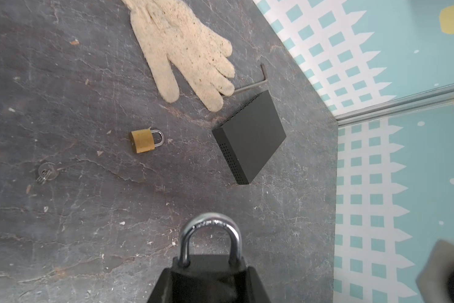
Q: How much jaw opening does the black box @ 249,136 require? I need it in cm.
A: 10.5 cm
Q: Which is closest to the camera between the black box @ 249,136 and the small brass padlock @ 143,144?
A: the small brass padlock
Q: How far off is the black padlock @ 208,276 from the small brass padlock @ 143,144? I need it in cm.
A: 18.9 cm
